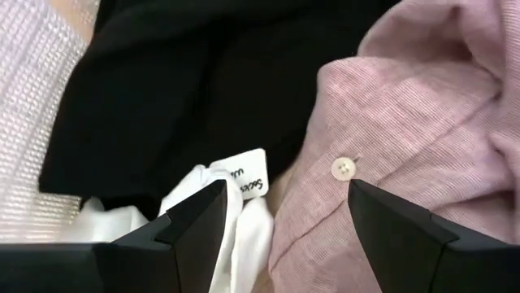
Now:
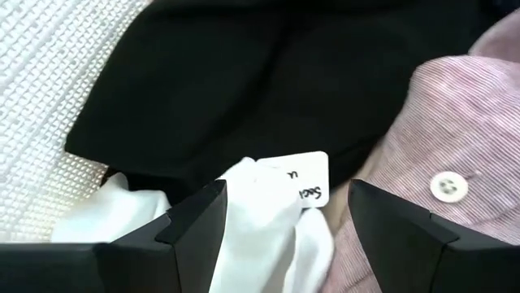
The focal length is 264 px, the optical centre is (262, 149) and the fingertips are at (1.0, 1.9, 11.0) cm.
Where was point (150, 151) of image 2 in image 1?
[115, 177]
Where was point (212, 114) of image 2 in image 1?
[162, 134]
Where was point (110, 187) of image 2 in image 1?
[87, 211]
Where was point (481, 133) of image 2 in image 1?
[360, 124]
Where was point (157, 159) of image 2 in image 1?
[122, 182]
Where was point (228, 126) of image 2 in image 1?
[178, 141]
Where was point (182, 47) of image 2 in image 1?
[123, 83]
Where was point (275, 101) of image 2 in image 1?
[213, 112]
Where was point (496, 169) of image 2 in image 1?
[370, 151]
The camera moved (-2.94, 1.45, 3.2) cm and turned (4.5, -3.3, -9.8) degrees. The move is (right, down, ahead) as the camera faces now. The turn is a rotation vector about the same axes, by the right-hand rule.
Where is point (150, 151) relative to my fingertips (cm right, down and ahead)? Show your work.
Match in image 1: (115, 177)
Lens distortion: small
With the camera's turn undone = (115, 177) rotated by (-4.5, 3.3, 9.8) degrees = (129, 173)
Disparity in y = 173 - 151 = 22 px
Pixels from centre = 173 - 149 = 24 px
Depth = (focal length * move down - pixels from centre * move ahead) / disparity = (264 * 1.45 - 24 * 3.2) / 22 = (382.8 - 76.8) / 22 = 306 / 22 = 13.9 cm
Right of the camera = (x - centre x) * depth / focal length = (150 - 262) * 13.9 / 264 = -5.9 cm
Down from the camera = (y - centre y) * depth / focal length = (151 - 149) * 13.9 / 264 = 0.1 cm
From the fingertips = (right, down, depth) - fingertips = (-5.9, 0.1, 13.9) - (1.0, 1.9, 11.0) = (-6.9, -1.8, 2.9) cm
Between the fingers? no
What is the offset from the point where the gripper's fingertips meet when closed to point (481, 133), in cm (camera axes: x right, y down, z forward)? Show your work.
Match in image 1: (360, 124)
Lens distortion: small
With the camera's turn undone = (360, 124) rotated by (-4.5, 3.3, 9.8) degrees = (379, 163)
Disparity in x = 379 - 481 = -102 px
Pixels from centre = 379 - 262 = 117 px
Depth = (focal length * move right - pixels from centre * move ahead) / disparity = (264 * (-2.94) - 117 * 3.2) / (-102) = (-776.16 - 374.4) / (-102) = -1150.56 / (-102) = 11.3 cm
Right of the camera = (x - centre x) * depth / focal length = (481 - 262) * 11.3 / 264 = 9.4 cm
Down from the camera = (y - centre y) * depth / focal length = (133 - 149) * 11.3 / 264 = -0.7 cm
From the fingertips = (right, down, depth) - fingertips = (9.4, -0.7, 11.3) - (1.0, 1.9, 11.0) = (8.4, -2.6, 0.3) cm
Between the fingers? no
